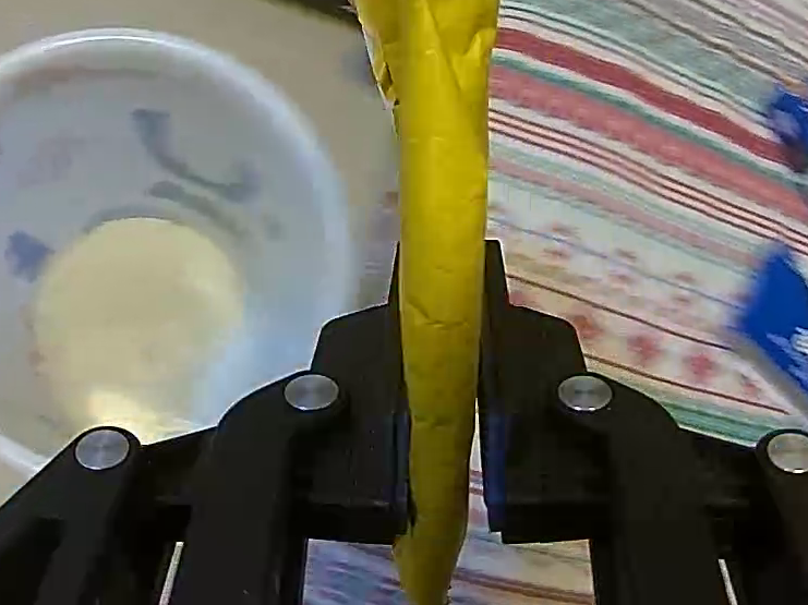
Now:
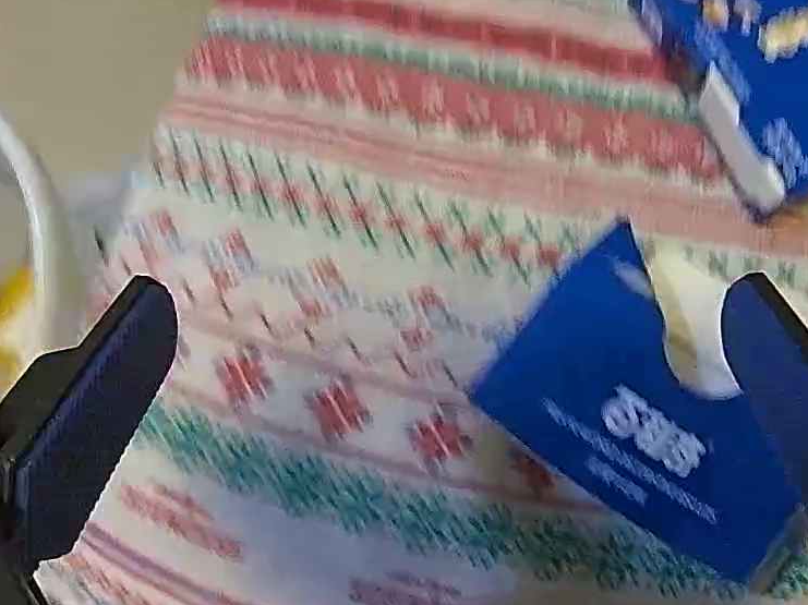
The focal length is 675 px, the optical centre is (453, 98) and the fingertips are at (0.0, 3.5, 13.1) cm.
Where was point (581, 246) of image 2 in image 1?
[766, 255]
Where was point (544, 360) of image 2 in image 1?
[763, 311]
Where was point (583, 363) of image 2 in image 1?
[781, 315]
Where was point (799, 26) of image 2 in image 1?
out of view
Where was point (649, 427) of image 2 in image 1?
out of view
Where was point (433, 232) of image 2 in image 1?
[681, 236]
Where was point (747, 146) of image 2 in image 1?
out of view
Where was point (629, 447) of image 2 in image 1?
out of view
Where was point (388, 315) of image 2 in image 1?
[662, 287]
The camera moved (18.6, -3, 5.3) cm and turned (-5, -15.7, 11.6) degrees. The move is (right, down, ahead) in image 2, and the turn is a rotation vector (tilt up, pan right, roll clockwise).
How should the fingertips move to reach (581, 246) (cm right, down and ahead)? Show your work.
In image 1: (766, 255)
Lens distortion: too large to triangulate
Depth ~ 18.7 cm
Right of the camera ~ 3.7 cm
Down from the camera ~ 4.2 cm
Offset = (right, down, depth) - fingertips = (3.7, 4.2, 18.7) - (0.0, 3.5, 13.1) = (3.7, 0.7, 5.6) cm
Between the fingers? no
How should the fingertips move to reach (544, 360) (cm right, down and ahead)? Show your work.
In image 1: (763, 311)
Lens distortion: too large to triangulate
Depth ~ 15.7 cm
Right of the camera ~ 2.3 cm
Down from the camera ~ 6.5 cm
Offset = (right, down, depth) - fingertips = (2.3, 6.5, 15.7) - (0.0, 3.5, 13.1) = (2.3, 3.0, 2.6) cm
Between the fingers? no
